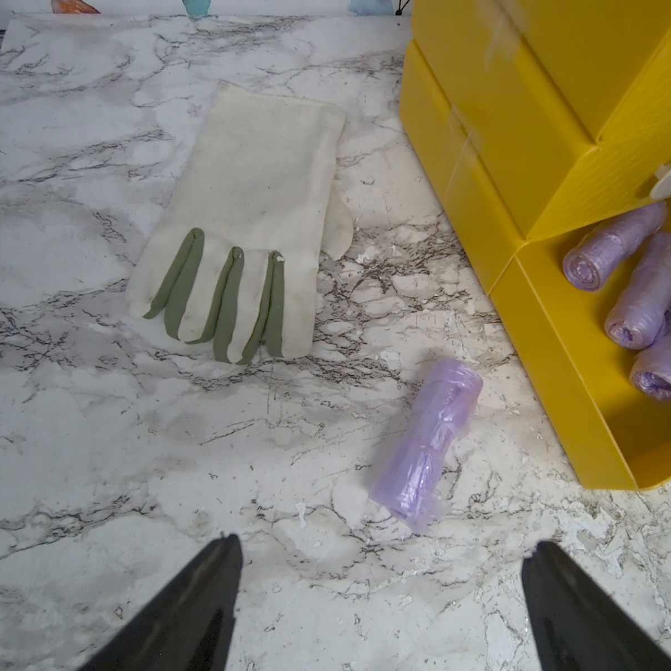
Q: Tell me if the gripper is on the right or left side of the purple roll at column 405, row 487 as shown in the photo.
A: left
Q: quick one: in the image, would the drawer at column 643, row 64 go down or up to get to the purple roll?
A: down
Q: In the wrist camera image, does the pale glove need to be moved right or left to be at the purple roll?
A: right
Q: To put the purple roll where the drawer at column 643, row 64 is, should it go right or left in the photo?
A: right
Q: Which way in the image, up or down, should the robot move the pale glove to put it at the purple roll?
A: down
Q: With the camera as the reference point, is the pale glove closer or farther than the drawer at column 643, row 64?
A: farther
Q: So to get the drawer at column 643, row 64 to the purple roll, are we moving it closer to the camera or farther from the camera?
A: farther
